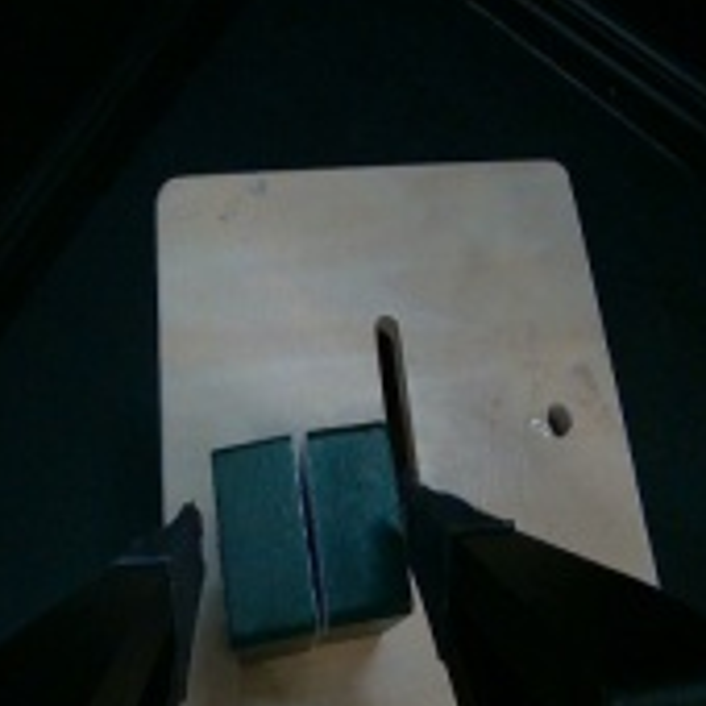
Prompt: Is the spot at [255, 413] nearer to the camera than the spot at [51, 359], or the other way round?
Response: spot at [255, 413]

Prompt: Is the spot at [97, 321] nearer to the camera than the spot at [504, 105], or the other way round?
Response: spot at [97, 321]

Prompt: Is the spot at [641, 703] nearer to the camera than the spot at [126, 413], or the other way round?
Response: spot at [641, 703]

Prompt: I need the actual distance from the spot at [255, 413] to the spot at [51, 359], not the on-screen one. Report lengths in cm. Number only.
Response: 17.0

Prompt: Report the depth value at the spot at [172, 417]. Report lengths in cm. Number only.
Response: 17.7

